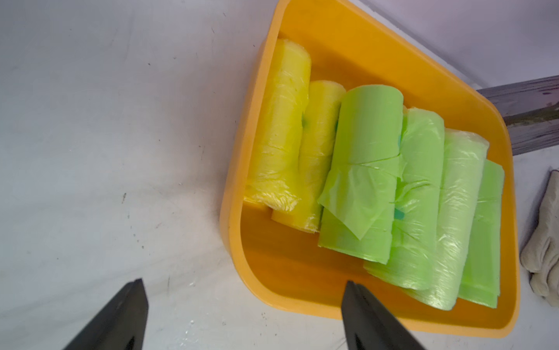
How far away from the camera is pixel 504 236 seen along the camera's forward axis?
33.6 cm

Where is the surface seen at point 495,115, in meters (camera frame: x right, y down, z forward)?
(0.267, -0.071, 0.346)

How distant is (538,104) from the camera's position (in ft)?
1.182

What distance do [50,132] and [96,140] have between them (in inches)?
1.15

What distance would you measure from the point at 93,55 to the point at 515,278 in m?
0.469

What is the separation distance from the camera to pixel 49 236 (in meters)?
0.168

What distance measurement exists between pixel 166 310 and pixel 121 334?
140 mm

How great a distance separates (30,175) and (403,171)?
0.271m

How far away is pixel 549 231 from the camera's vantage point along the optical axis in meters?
0.506

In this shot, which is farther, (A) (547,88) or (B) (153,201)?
(A) (547,88)

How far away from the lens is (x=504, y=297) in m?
0.322

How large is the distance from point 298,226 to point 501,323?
0.252m

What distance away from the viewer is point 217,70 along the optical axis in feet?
0.786

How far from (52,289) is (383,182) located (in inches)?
9.39

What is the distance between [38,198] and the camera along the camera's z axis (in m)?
0.166

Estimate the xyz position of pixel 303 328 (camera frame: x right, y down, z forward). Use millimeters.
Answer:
(21, 135, 262)

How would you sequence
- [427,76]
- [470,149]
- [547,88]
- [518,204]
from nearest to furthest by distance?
[470,149] < [427,76] < [547,88] < [518,204]

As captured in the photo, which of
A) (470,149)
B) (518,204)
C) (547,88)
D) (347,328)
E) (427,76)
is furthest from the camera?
(518,204)

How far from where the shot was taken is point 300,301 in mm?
180

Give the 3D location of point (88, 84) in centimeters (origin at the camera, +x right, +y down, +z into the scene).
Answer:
(-14.9, -6.6, 18.5)

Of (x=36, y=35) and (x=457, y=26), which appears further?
(x=457, y=26)

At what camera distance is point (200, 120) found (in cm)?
22.7
